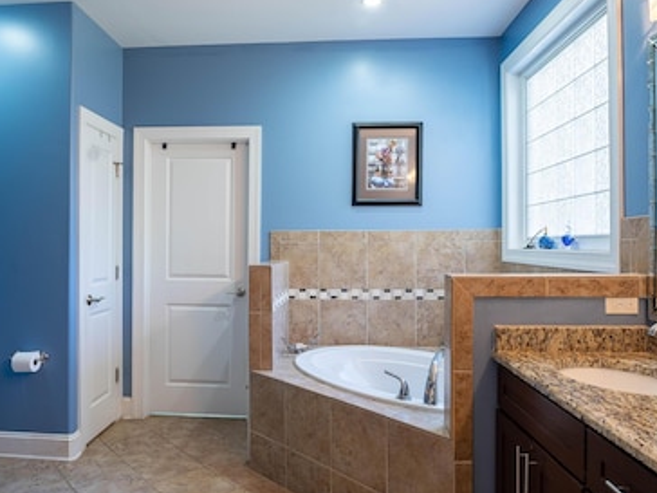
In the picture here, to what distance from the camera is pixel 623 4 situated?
82.2 inches

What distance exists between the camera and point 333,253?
331 centimetres

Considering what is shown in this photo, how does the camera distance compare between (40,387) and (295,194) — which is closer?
(40,387)

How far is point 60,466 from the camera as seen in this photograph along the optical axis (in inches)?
96.2

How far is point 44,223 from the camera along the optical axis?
252cm

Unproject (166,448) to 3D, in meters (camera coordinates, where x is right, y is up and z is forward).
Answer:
(-0.95, -1.18, 2.75)

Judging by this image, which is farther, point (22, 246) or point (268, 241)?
point (268, 241)

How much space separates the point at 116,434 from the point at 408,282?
6.90 feet

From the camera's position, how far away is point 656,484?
3.24ft

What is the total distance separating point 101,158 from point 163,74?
29.6 inches

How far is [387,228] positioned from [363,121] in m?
0.72

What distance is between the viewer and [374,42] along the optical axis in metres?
3.35

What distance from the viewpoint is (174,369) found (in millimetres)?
3300

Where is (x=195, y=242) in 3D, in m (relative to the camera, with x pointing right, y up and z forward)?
(-0.93, 0.02, 3.33)

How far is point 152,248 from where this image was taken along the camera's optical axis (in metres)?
3.29

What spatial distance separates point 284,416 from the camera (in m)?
2.40

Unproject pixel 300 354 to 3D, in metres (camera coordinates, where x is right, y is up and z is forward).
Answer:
(-0.18, -0.64, 2.92)

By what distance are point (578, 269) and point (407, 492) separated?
1.29 m

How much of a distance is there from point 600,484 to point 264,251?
2420 mm

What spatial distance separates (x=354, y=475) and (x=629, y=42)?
1.99 meters
